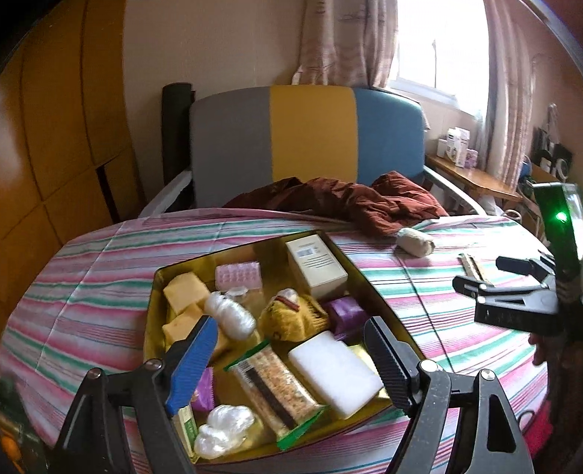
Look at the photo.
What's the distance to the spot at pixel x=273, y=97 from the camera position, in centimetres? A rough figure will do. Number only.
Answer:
86
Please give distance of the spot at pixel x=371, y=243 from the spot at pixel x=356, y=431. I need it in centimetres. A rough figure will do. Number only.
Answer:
34
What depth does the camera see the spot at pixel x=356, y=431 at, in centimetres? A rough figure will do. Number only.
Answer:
16
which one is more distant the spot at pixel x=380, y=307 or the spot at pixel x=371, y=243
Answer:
spot at pixel x=371, y=243
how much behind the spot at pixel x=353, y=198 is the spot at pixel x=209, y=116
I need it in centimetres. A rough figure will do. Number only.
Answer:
43
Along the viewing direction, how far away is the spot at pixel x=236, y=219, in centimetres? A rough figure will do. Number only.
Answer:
51
